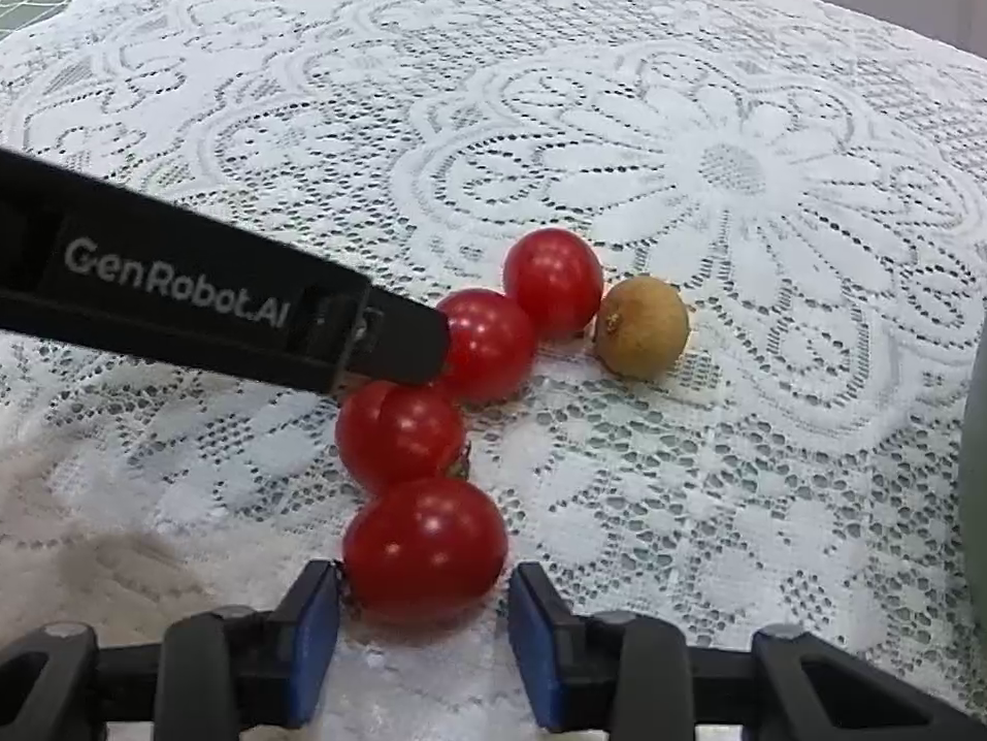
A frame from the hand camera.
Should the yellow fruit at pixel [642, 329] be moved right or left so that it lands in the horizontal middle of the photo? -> left
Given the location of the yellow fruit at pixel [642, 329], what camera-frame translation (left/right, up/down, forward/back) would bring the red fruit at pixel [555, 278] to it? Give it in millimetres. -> right by 22; down by 14; back by 8
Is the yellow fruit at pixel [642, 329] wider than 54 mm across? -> no
